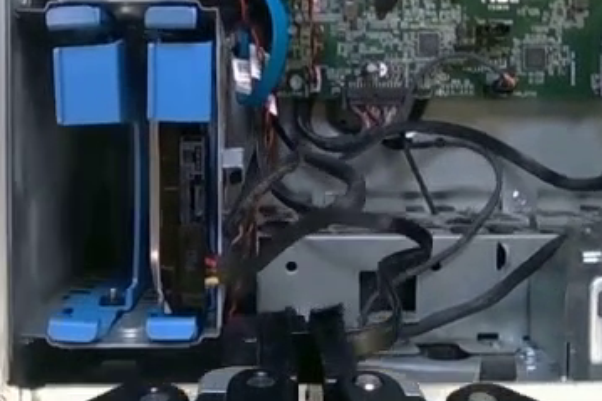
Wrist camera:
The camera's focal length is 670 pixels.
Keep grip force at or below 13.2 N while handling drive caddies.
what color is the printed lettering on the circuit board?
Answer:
White
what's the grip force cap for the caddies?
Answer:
The grip force cap is 13.2 N.
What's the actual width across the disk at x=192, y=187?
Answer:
about 1.7cm
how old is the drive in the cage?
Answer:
Can't tell from the photo
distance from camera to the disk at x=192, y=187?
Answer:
about 22.6cm
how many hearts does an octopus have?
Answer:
Three
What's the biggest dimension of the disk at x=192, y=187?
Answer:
about 6.3cm
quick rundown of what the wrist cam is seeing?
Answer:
Inside of an open computer case. There's a drive cage with blue plastic caddies on the left, a green circuit board at the top right, and black cables running across the metal chassis. Dark gripper fingers show at the bottom edge.
